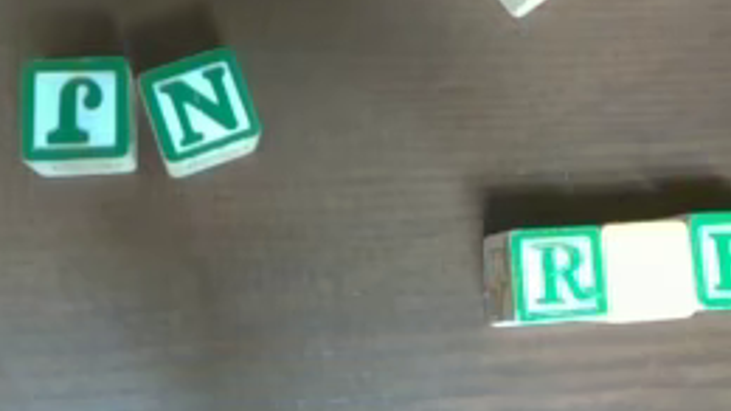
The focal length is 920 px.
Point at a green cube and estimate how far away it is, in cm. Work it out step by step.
Position in the image: (77, 114)
Edges: (23, 119), (132, 115)
Apparent size = sqrt((132 - 23)^2 + (119 - 115)^2) = 109 px
Real size: about 3.0 cm
Distance from the camera = focal length * real size / apparent size = 920 * 3.0 / 109 = 25.3 cm
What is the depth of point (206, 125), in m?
0.268
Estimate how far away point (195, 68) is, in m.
0.271
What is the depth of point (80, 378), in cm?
27.5
